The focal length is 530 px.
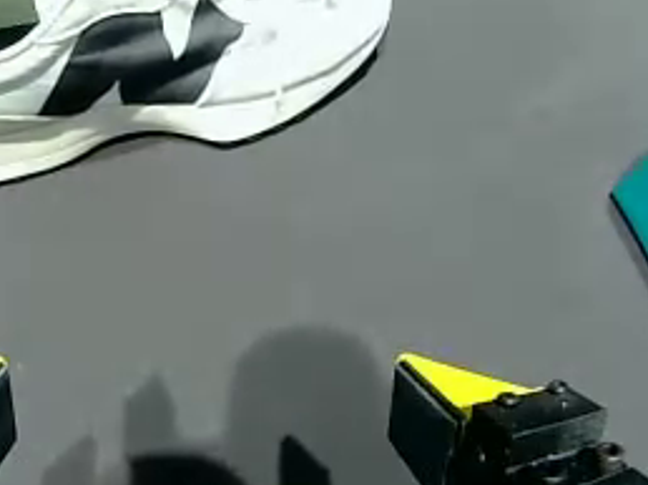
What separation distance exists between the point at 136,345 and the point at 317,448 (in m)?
0.097

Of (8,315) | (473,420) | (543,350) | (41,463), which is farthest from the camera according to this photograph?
(543,350)

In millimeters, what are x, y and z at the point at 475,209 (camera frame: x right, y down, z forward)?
(87, -17, 294)

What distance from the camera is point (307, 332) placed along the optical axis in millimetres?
253

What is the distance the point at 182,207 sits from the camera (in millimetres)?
266

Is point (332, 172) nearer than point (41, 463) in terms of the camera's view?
No

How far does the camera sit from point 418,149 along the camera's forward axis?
303mm

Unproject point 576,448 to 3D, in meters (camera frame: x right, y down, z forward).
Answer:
(0.043, 0.034, 0.077)

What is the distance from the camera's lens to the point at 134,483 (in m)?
0.212

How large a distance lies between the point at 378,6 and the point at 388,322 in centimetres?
17.4

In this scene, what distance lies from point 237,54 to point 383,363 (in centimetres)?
16.7

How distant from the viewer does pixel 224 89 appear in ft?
0.848

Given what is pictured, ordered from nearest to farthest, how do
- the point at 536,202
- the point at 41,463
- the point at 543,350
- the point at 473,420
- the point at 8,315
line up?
the point at 473,420 < the point at 41,463 < the point at 8,315 < the point at 543,350 < the point at 536,202

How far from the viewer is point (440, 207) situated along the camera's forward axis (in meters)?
0.291

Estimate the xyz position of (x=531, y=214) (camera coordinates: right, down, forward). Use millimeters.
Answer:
(124, -13, 299)

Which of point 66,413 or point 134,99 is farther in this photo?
point 134,99

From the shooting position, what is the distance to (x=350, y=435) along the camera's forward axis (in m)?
0.238

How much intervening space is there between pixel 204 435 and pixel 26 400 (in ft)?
0.282

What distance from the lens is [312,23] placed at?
262mm

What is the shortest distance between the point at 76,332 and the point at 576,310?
266 mm

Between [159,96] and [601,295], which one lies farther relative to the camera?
[601,295]

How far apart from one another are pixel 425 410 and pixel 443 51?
28.9 centimetres

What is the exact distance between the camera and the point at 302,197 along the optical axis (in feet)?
0.917
